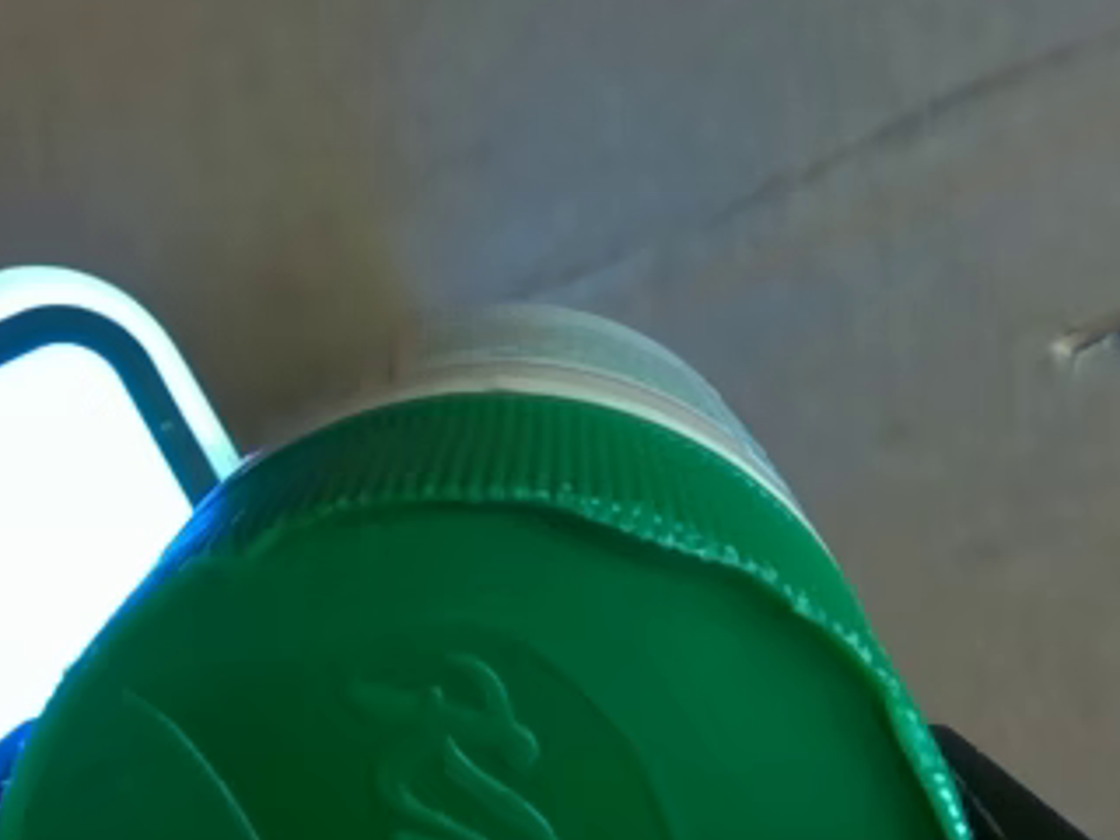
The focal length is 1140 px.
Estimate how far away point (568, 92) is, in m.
0.20
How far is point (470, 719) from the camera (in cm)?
6.7
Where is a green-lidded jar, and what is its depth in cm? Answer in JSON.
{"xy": [484, 743], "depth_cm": 6.8}
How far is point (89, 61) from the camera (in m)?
0.23
